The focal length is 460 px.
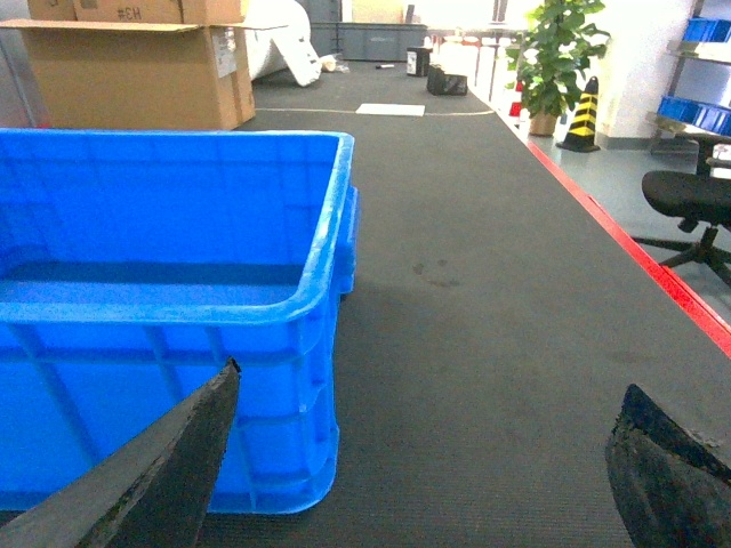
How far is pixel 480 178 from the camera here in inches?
35.08

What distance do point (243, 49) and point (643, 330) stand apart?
118.2cm

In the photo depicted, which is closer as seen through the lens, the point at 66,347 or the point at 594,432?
the point at 66,347

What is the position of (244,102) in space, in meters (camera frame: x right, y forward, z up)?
(-0.351, 1.252, 0.496)

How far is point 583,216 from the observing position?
0.742 meters

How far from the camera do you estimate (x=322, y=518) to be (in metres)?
0.299

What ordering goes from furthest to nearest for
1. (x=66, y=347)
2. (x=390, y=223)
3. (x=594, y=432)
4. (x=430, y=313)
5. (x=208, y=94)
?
1. (x=208, y=94)
2. (x=390, y=223)
3. (x=430, y=313)
4. (x=594, y=432)
5. (x=66, y=347)

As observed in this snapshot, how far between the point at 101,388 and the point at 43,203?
0.391m

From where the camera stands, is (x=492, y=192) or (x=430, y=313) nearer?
(x=430, y=313)

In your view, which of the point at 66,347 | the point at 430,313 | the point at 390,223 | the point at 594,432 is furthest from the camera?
the point at 390,223

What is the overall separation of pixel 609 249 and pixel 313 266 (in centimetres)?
54.0

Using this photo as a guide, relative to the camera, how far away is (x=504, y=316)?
493 mm

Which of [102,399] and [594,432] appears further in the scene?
[594,432]

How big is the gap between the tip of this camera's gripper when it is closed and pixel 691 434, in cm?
5.2

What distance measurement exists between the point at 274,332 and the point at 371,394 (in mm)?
193

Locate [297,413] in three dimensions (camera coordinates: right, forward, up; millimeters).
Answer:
(-42, 253, -72)

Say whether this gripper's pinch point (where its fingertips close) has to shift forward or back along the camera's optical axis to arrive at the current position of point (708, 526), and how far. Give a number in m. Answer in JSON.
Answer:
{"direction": "back", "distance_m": 0.027}

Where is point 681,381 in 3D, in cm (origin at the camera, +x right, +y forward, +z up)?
(27.6, 41.0, -8.9)

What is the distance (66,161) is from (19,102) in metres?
0.973

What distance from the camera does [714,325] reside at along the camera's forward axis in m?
0.483

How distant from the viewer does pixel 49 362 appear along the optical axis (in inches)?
8.71

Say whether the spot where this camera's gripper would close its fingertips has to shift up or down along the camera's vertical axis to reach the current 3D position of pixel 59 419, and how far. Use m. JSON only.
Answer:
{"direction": "down", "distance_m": 0.050}

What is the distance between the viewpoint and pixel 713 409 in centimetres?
38.1

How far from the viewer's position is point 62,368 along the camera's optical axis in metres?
0.225

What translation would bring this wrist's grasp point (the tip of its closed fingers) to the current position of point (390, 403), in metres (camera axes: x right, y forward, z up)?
(0.005, 0.281, -0.077)

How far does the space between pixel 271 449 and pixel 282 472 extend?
0.023 m

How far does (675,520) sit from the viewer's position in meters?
0.081
